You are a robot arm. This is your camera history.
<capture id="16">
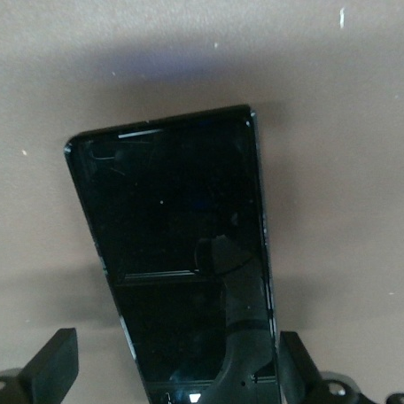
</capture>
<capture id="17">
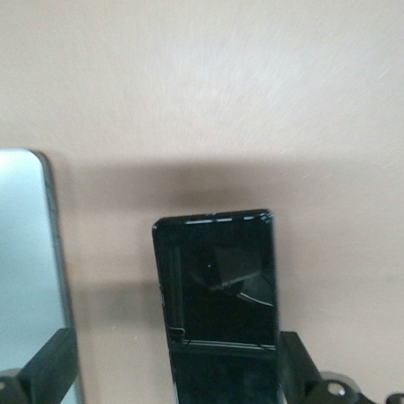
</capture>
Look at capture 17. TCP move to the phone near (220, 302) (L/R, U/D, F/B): 2 centimetres to the right, 0 centimetres up, 4 centimetres forward
